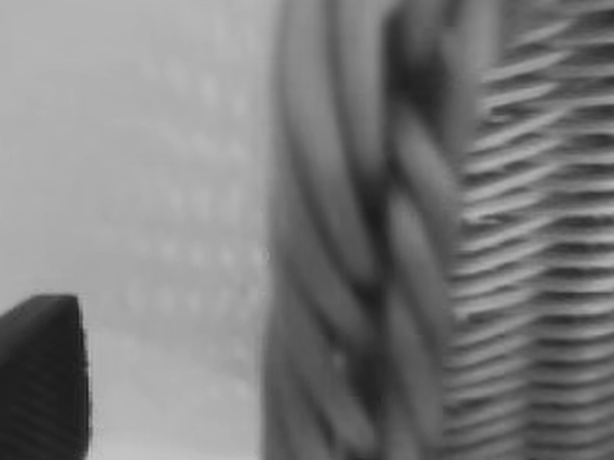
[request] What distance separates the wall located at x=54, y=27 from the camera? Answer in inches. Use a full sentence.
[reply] The scene depth at the wall located at x=54, y=27 is 6 inches.
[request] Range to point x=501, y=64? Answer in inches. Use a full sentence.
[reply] The camera is separated from point x=501, y=64 by 6 inches.
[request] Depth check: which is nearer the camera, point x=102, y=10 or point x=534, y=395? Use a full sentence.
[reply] Of point x=534, y=395 and point x=102, y=10, the one nearer the lens is point x=102, y=10.
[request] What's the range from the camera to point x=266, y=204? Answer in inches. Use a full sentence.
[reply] The distance between the camera and point x=266, y=204 comes out to 7 inches.
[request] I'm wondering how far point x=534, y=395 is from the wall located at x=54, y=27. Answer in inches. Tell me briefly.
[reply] Straight-line distance, the wall located at x=54, y=27 to point x=534, y=395: 4 inches.
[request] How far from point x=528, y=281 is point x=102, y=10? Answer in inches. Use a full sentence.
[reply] From point x=102, y=10 to point x=528, y=281 it is 3 inches.
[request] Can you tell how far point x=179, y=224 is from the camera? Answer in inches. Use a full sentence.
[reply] The camera sees point x=179, y=224 at a depth of 7 inches.
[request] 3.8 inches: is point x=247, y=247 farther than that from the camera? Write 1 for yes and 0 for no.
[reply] 1
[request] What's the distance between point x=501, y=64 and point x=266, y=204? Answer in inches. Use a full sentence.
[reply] The estimated distance from point x=266, y=204 to point x=501, y=64 is 2 inches.
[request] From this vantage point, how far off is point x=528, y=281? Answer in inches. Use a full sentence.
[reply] In camera coordinates, point x=528, y=281 has a depth of 7 inches.
